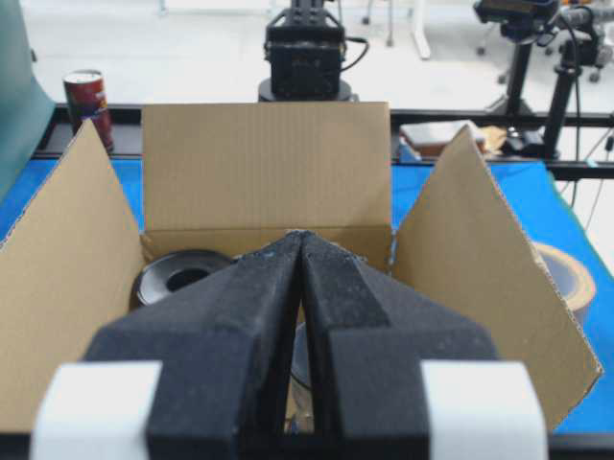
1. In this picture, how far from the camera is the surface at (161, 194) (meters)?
0.484 meters
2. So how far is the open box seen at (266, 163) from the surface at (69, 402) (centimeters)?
42.3 centimeters
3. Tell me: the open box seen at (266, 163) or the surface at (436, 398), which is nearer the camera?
the surface at (436, 398)
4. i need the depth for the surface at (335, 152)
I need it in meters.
0.483 meters
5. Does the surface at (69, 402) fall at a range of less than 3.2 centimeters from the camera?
nope
